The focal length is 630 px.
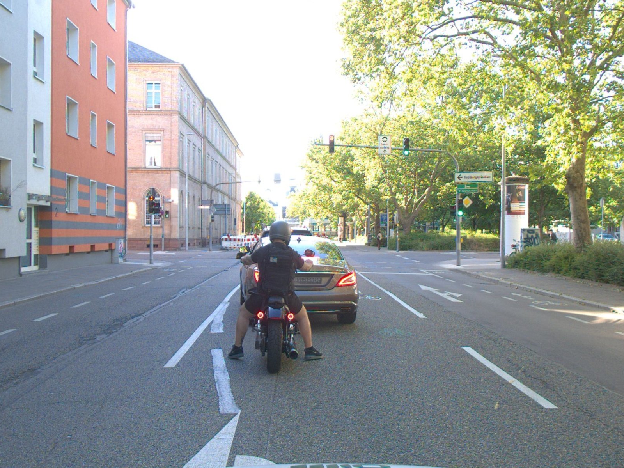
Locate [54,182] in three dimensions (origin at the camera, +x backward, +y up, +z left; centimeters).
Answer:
(-2185, 171, 897)

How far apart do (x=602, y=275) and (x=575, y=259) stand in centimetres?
204

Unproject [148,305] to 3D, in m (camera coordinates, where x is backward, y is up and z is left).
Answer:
(-13.49, -1.47, 3.51)

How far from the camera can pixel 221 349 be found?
8.22 meters

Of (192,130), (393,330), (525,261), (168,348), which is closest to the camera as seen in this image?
(168,348)

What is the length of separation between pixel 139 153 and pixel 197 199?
9.89 metres

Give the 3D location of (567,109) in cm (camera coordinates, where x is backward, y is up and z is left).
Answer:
(-1949, 367, -790)

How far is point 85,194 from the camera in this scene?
25158 mm

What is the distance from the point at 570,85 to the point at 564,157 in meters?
4.27

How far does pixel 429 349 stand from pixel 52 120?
701 inches

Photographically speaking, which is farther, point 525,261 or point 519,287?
point 525,261

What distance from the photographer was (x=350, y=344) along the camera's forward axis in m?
8.65

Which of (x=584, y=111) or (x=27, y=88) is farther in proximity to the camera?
(x=584, y=111)

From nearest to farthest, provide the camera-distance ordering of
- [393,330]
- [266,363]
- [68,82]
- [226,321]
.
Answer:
[266,363] → [393,330] → [226,321] → [68,82]

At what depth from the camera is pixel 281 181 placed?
51908 millimetres

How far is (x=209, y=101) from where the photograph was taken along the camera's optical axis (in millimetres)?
60363

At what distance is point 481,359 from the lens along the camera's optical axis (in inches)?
309

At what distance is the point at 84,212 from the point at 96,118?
163 inches

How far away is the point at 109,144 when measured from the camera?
2932 centimetres

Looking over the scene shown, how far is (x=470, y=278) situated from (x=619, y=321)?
1080 centimetres

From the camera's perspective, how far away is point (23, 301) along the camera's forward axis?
14048 mm

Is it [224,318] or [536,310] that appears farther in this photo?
[536,310]

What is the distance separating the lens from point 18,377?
6.93 metres
